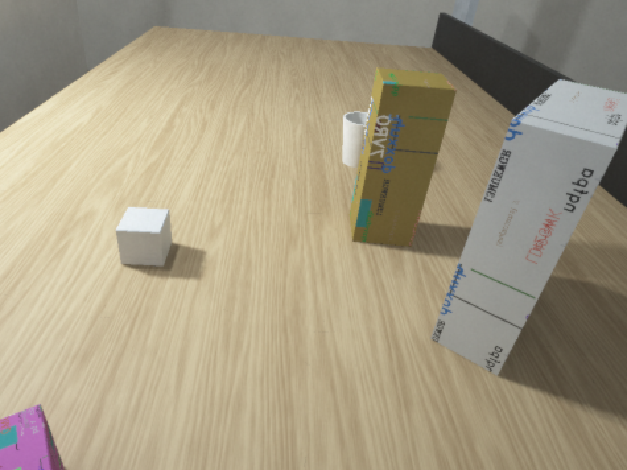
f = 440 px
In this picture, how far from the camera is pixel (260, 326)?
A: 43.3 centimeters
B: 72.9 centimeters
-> A: 43.3 centimeters
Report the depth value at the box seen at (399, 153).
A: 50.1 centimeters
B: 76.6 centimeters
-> A: 50.1 centimeters
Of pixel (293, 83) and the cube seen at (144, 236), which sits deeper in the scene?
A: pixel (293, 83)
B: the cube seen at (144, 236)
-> A: pixel (293, 83)
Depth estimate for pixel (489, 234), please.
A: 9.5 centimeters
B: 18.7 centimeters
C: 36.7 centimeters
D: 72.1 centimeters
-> C: 36.7 centimeters
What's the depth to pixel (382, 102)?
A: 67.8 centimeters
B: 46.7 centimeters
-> B: 46.7 centimeters
